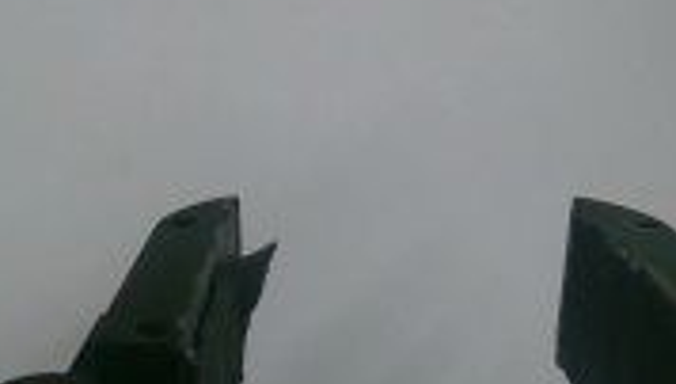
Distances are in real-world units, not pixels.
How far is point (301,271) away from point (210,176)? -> 33 millimeters
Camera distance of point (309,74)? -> 223 millimeters
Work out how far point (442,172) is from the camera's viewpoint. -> 210 millimeters
